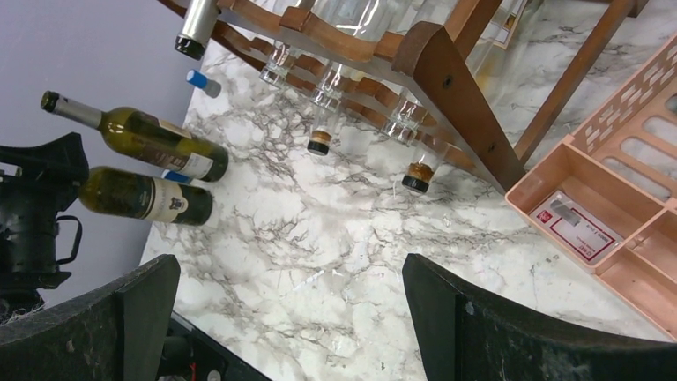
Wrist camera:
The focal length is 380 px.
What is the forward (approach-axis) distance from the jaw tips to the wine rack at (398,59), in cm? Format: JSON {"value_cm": 10.8}
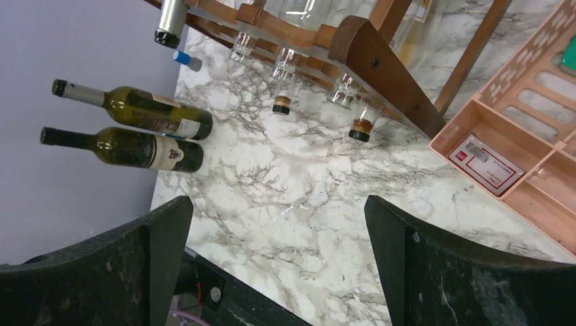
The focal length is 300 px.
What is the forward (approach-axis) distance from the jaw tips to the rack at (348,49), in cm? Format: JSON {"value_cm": 8.4}
